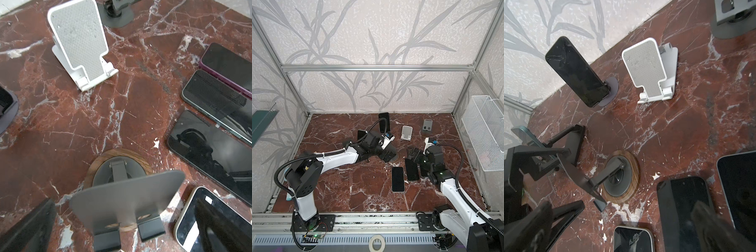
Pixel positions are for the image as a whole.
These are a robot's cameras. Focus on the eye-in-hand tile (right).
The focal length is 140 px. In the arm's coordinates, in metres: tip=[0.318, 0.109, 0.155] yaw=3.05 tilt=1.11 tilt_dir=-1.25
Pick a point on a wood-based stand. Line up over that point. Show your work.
Wood-based stand: at (619, 177)
Going straight down, the gripper lands at: (684, 208)
Gap right in the picture ~ -0.108 m
Gap up in the picture ~ 0.048 m
Picture right, in the arm's axes = (cos(yaw), sin(yaw)) = (cos(3.05), sin(3.05)) = (-0.996, 0.091)
Picture up, in the arm's axes = (-sin(yaw), cos(yaw)) = (-0.091, -0.996)
Move = gap right * picture right + gap up * picture up = -0.108 * (-0.996, 0.091) + 0.048 * (-0.091, -0.996) = (0.103, -0.058) m
Target = tip + move = (0.318, 0.109) + (0.103, -0.058) = (0.421, 0.051) m
Distance to move = sqrt(0.103**2 + (-0.058)**2) = 0.118 m
Lined up already (within 0.02 m)? 0.118 >= 0.02, so no
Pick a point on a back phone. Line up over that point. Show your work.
Back phone: at (577, 72)
Going straight down, the gripper lands at: (684, 208)
Gap right in the picture ~ -0.149 m
Gap up in the picture ~ 0.253 m
Picture right, in the arm's axes = (cos(yaw), sin(yaw)) = (cos(3.05), sin(3.05)) = (-0.996, 0.091)
Picture up, in the arm's axes = (-sin(yaw), cos(yaw)) = (-0.091, -0.996)
Move = gap right * picture right + gap up * picture up = -0.149 * (-0.996, 0.091) + 0.253 * (-0.091, -0.996) = (0.125, -0.266) m
Target = tip + move = (0.318, 0.109) + (0.125, -0.266) = (0.443, -0.157) m
Distance to move = sqrt(0.125**2 + (-0.266)**2) = 0.294 m
Lined up already (within 0.02 m)? 0.294 >= 0.02, so no
